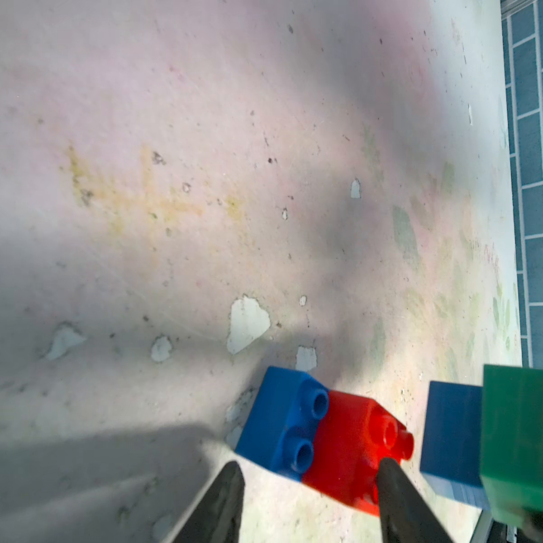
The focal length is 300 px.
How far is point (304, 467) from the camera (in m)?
0.098
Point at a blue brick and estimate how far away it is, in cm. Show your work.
Location: (289, 410)
Edge pixels: (252, 407), (315, 432)
Apparent size = sqrt((315 - 252)**2 + (432 - 407)**2) = 68 px
True size ~ 2.3 cm
Depth = focal length * true size / apparent size = 300 * 2.3 / 68 = 10.1 cm
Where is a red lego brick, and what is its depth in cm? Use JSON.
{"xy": [361, 434], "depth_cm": 9.9}
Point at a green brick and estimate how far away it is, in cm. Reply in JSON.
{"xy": [524, 449], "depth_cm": 8.2}
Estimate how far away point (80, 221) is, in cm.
7.3
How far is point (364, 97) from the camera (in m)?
0.171
